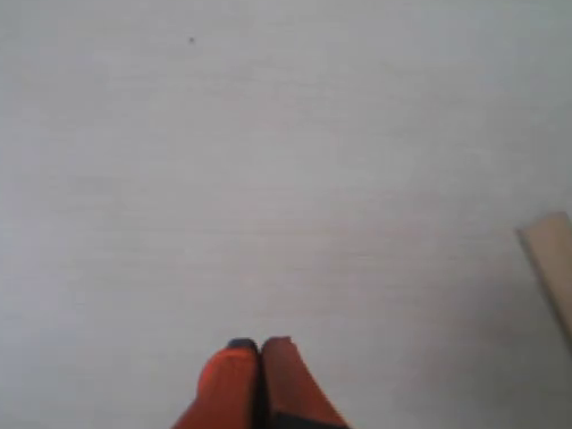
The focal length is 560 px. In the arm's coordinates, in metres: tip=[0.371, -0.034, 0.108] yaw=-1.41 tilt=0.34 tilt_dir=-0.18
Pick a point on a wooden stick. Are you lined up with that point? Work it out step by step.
Wooden stick: at (551, 241)
Spot straight below the gripper: (226, 294)
Gap right in the picture: about 0.140 m
Gap up in the picture: about 0.023 m
Picture right, in the arm's axes = (cos(yaw), sin(yaw)) = (cos(-1.41), sin(-1.41)) = (0.160, -0.987)
Picture up, in the arm's axes = (-sin(yaw), cos(yaw)) = (0.987, 0.160)
Move = gap right * picture right + gap up * picture up = 0.140 * (0.160, -0.987) + 0.023 * (0.987, 0.160) = (0.045, -0.135) m
Goal = tip + move = (0.371, -0.034) + (0.045, -0.135) = (0.416, -0.169) m
Length of the move = sqrt(0.045^2 + (-0.135)^2) = 0.142 m
Lined up (within 0.02 m)? 0.142 >= 0.02, so no
